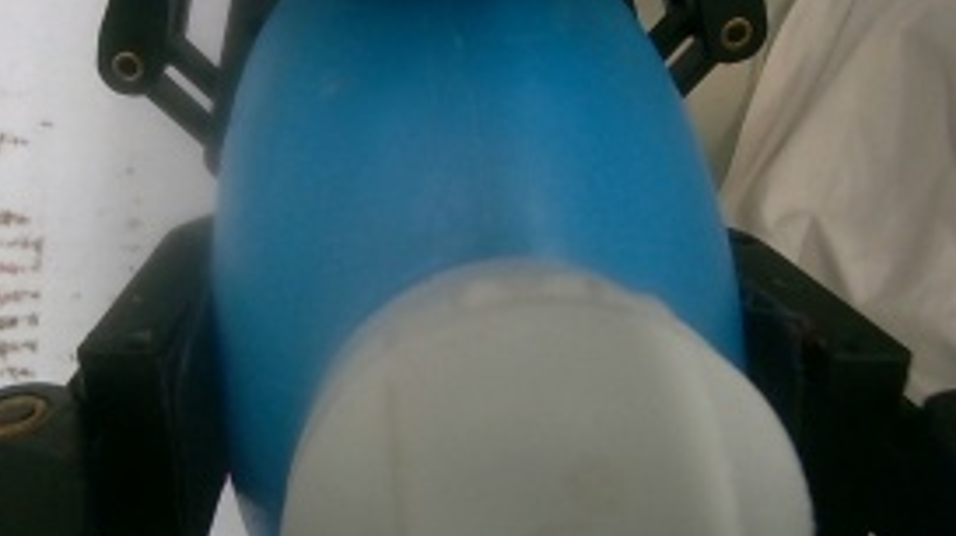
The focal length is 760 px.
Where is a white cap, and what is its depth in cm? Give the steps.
Position in the image: (548, 481)
Edge pixels: (299, 450), (789, 450)
Size in the image = 789 − 299 = 490 px
True size ≈ 3.7 cm
Distance = focal length × true size / size in the image = 760 × 3.7 / 490 = 5.7 cm
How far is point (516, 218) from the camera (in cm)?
7.0
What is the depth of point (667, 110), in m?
0.084
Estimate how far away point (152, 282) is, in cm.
8.7
